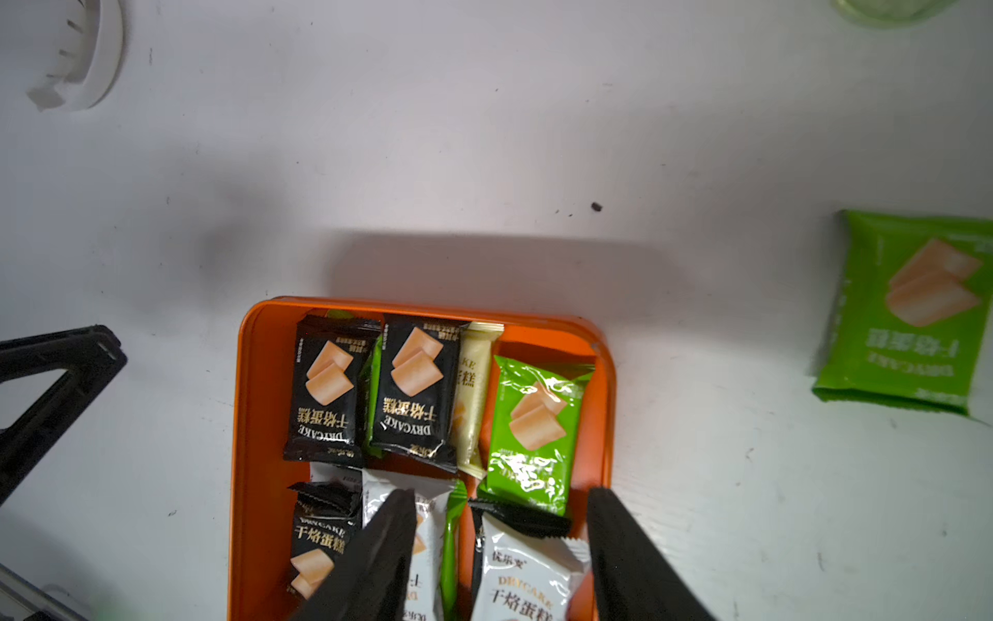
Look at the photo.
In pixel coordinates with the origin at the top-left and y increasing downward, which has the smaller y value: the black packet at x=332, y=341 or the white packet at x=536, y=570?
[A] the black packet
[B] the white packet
[A]
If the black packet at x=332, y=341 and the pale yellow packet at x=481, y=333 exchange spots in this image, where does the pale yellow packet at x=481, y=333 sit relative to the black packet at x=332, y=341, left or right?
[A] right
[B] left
[B]
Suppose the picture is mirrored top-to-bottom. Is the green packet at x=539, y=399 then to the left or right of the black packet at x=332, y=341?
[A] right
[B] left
[A]
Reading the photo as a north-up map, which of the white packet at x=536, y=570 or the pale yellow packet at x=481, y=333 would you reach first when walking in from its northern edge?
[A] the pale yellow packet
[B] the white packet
[A]
